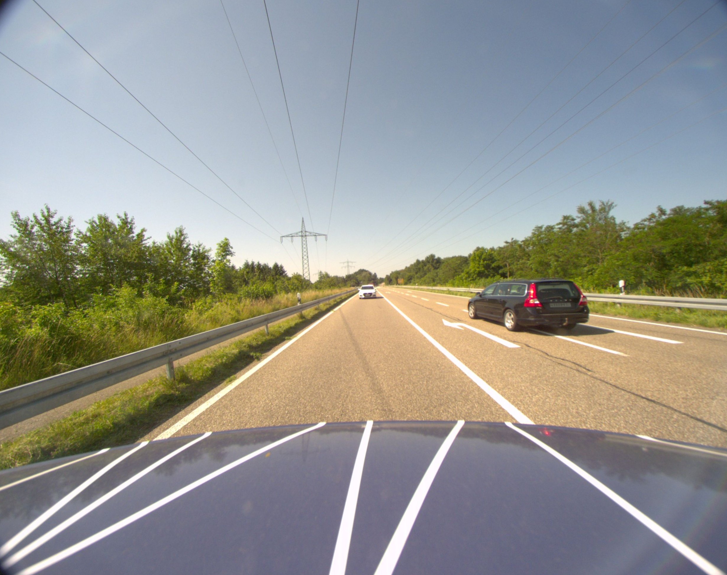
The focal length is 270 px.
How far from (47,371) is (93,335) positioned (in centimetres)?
151

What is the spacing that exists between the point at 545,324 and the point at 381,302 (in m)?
17.2

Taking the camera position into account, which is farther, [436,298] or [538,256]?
[538,256]

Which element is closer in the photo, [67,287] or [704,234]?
[704,234]

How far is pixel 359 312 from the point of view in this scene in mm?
15828

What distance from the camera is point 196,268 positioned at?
23.4 meters

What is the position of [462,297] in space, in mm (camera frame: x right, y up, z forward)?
(9522, -935, 25517)

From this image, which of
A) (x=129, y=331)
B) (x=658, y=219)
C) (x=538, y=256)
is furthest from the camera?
(x=538, y=256)

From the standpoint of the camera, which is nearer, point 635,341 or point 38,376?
point 38,376

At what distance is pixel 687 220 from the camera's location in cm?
1675

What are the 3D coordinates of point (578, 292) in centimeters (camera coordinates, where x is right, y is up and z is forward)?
(472, -10, 575)

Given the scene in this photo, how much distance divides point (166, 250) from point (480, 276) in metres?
36.3

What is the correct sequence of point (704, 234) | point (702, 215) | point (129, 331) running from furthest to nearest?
point (702, 215)
point (704, 234)
point (129, 331)

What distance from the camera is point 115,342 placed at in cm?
762

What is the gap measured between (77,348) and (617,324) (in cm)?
1175

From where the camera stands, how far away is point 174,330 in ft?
30.1

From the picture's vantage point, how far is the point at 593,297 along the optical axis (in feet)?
18.1

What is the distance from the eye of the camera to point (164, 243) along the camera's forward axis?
919 inches

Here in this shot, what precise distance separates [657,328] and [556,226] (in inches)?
1019

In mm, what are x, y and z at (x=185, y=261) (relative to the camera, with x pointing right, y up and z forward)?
(-15641, 2267, 24183)

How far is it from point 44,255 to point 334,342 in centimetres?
2064

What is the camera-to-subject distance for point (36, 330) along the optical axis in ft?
20.2

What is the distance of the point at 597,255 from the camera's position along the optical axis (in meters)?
23.6
